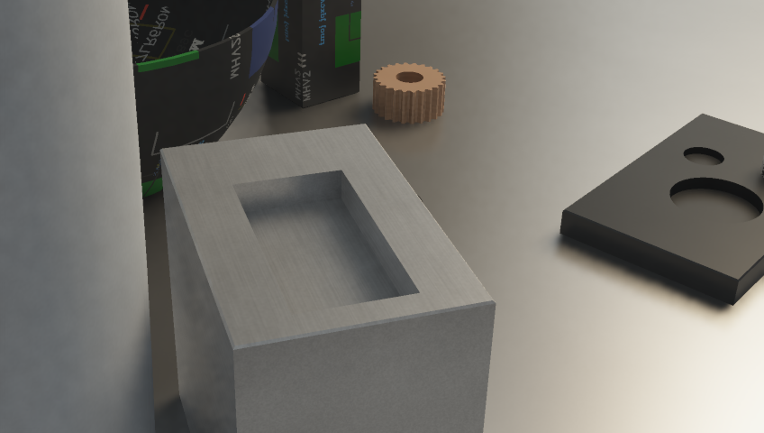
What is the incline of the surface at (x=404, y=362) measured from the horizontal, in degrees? 90°
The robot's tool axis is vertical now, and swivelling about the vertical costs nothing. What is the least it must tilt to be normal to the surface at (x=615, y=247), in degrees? 90°
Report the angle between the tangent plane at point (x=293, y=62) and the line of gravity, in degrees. 0°
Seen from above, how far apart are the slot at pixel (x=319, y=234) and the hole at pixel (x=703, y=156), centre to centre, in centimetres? 22.4 centimetres
